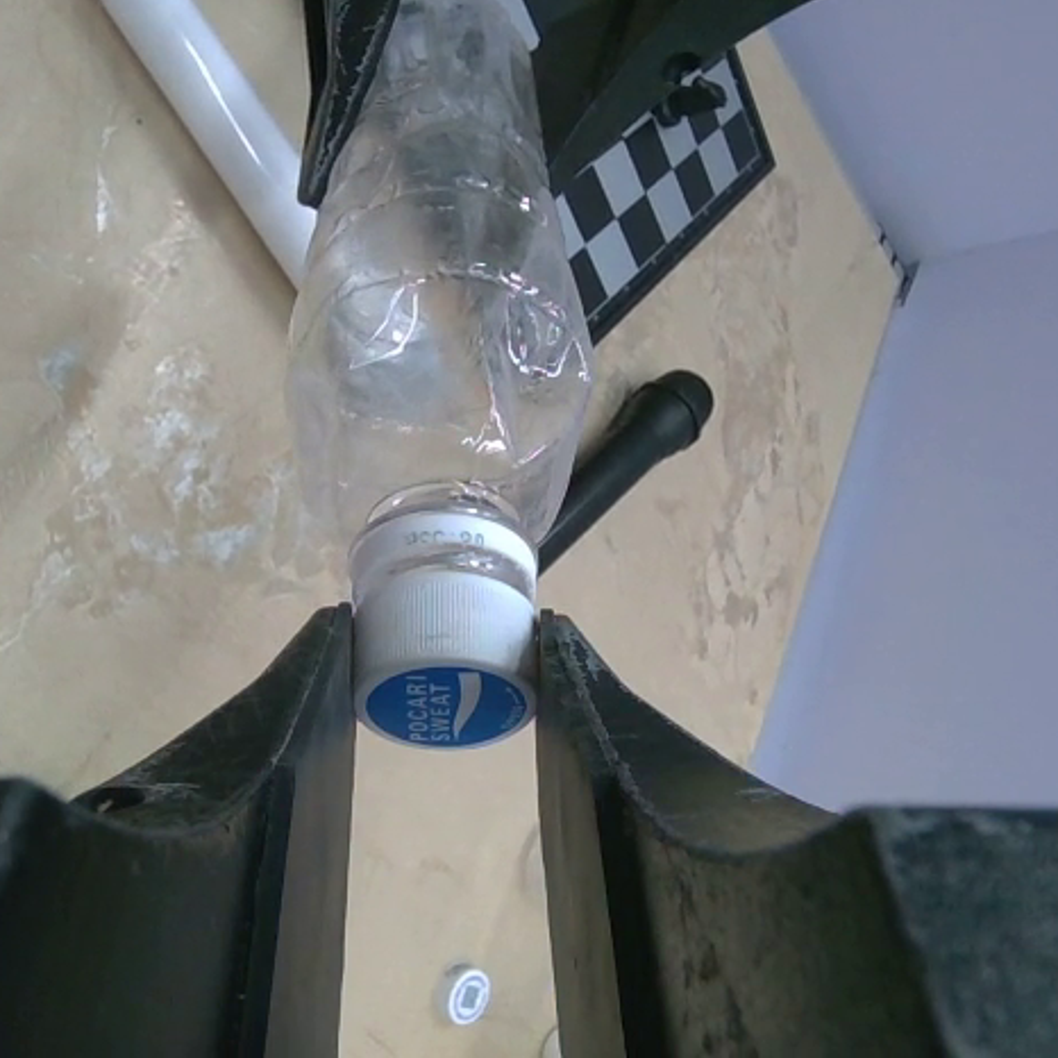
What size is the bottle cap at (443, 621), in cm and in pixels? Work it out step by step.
Physical span ≈ 3.7 cm
Edge pixels: (443, 511), (443, 748)
Span in pixels = 748 - 511 = 237 px
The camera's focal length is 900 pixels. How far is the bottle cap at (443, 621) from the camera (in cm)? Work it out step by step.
Depth = focal length × physical span / span in pixels = 900 × 3.7 / 237 = 14.1 cm
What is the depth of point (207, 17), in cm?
39.0
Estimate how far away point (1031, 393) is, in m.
0.726
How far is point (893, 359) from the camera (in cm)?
83.0
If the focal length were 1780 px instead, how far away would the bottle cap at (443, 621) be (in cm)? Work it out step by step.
Depth = focal length × physical span / span in pixels = 1780 × 3.7 / 237 = 27.8 cm
